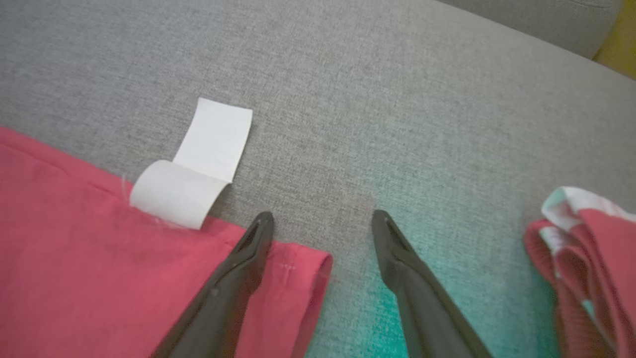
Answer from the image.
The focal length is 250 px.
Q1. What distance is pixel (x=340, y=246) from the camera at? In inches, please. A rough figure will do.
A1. 4 inches

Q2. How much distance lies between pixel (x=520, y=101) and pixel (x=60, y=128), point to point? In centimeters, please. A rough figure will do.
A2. 24 centimeters

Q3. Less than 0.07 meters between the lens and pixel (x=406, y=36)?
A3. nope

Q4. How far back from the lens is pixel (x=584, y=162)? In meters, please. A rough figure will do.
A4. 0.13 meters

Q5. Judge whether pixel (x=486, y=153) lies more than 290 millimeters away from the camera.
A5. nope

